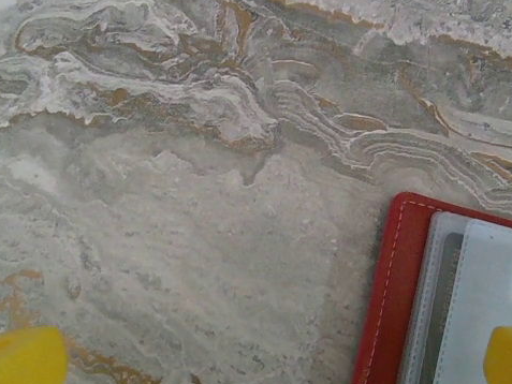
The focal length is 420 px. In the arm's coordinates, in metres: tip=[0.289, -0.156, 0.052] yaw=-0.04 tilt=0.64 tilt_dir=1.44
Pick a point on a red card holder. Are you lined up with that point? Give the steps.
Red card holder: at (386, 325)
Where the gripper would land if it went straight down: (267, 328)
Offset right in the picture ~ 0.037 m
Offset up in the picture ~ 0.001 m
Picture right, in the arm's axes = (cos(yaw), sin(yaw)) = (cos(-0.04), sin(-0.04)) = (0.999, -0.040)
Picture up, in the arm's axes = (-sin(yaw), cos(yaw)) = (0.040, 0.999)
Move = offset right * picture right + offset up * picture up = 0.037 * (0.999, -0.040) + 0.001 * (0.040, 0.999) = (0.037, 0.000) m
Target = tip + move = (0.289, -0.156) + (0.037, 0.000) = (0.326, -0.156) m
Length of the move = sqrt(0.037**2 + 0.000**2) = 0.037 m
Lined up (within 0.02 m)? 0.037 >= 0.02, so no
